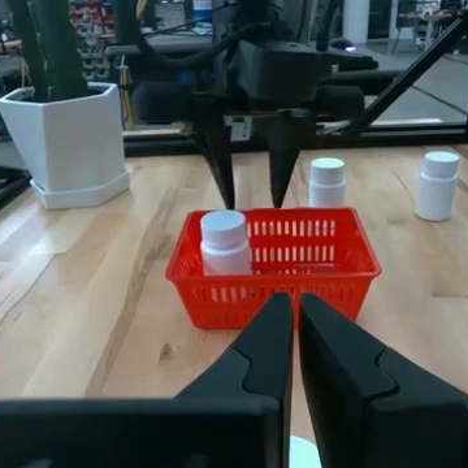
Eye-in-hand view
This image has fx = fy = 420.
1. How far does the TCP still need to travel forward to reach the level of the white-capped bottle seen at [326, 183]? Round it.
0.35 m.
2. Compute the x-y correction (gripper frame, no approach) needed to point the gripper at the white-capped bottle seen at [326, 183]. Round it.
Right by 0.06 m, then down by 0.04 m.
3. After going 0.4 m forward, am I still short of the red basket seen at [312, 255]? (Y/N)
N.
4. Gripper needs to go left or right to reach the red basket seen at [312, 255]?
Right.
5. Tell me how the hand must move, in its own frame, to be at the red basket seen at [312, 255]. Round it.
Right by 0.04 m, then down by 0.10 m, then forward by 0.28 m.
